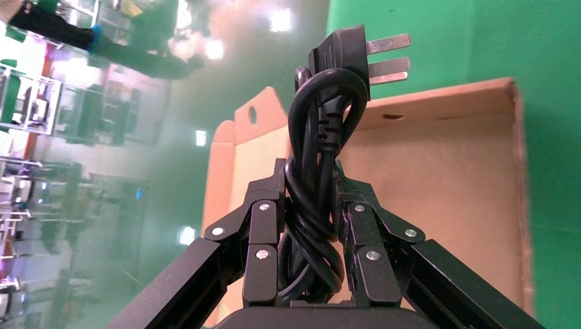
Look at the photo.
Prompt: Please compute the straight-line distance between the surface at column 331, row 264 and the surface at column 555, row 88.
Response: 21.2cm

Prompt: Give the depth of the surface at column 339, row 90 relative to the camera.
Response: 12.7cm

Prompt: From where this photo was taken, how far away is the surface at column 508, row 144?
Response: 22.7cm

